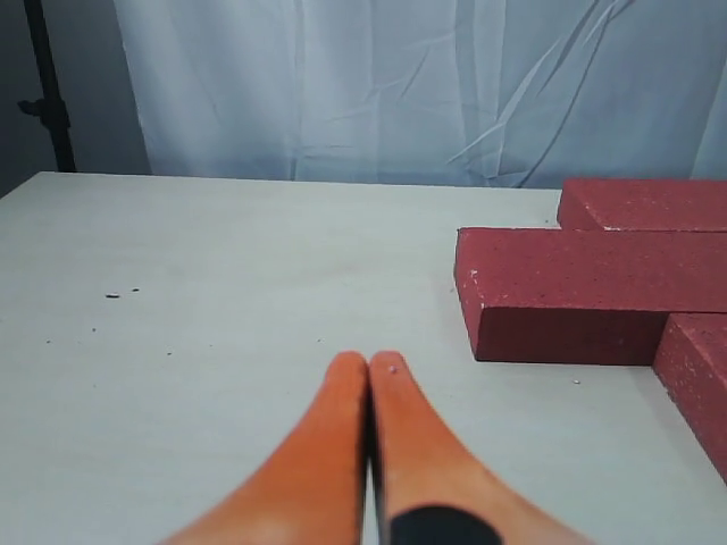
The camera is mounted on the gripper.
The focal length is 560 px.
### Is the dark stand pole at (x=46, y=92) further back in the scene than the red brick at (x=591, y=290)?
Yes.

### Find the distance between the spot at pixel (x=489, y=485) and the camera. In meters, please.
0.070 m.

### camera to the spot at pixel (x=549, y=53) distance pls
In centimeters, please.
65.6 cm.

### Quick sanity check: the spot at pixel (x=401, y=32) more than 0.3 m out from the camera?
Yes.

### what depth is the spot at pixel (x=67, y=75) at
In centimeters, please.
74.1 cm.

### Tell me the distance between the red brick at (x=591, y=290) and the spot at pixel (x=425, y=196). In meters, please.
0.286 m.

